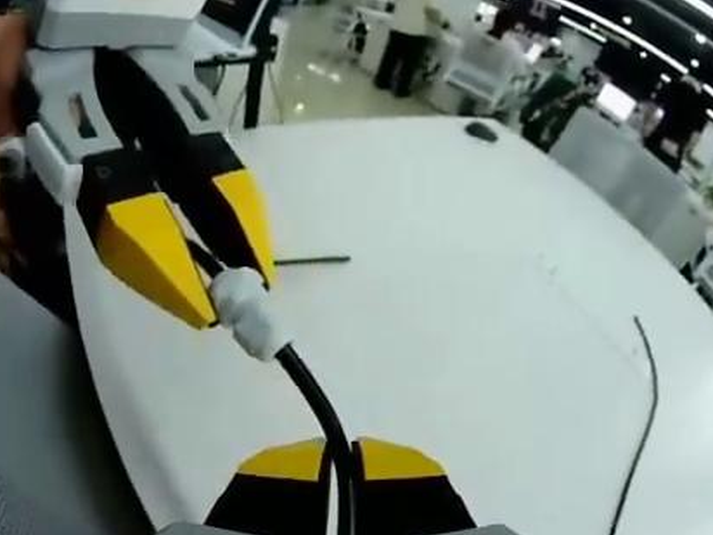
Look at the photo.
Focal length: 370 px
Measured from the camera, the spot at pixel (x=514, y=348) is 16 inches away.
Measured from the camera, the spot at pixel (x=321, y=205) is 19 inches away.
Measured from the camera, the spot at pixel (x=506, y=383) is 14 inches away.
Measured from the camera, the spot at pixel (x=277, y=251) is 16 inches away.
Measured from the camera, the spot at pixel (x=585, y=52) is 142 inches away.
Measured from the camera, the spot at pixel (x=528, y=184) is 30 inches away.
